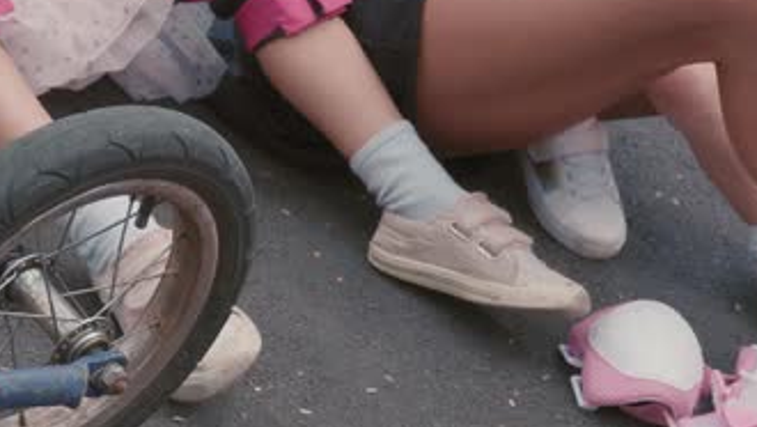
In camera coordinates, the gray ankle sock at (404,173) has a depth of 2.02 meters.
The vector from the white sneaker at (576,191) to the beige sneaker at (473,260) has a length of 0.23 meters.
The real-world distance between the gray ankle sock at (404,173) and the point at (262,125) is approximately 0.18 meters.
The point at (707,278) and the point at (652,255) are 0.05 meters apart.
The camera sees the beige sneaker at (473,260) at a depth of 2.01 meters.
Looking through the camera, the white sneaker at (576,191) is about 2.20 meters away.
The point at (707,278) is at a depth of 2.24 meters.
